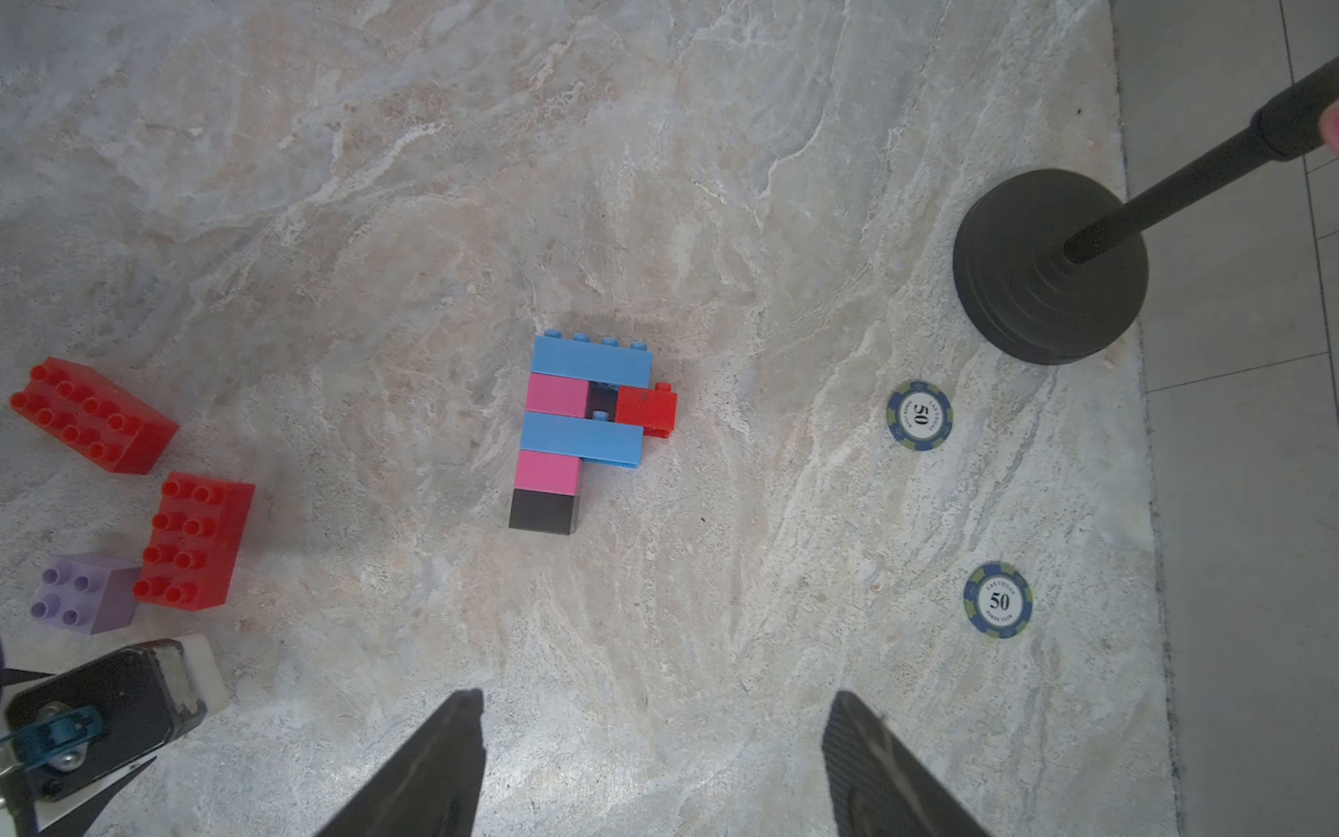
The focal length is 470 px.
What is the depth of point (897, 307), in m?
0.296
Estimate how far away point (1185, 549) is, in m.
0.319
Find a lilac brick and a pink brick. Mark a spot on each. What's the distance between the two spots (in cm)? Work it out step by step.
Lilac brick: pixel (100, 582), depth ≈ 24.2 cm
Pink brick: pixel (546, 472), depth ≈ 24.6 cm
Offset across the image ≈ 23.6 cm
Depth offset = 24.6 - 24.2 = 0.4 cm
Distance = √(offset across the image² + depth offset²) = √(23.6² + 0.4²) = 23.6 cm
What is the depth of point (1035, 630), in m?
0.279
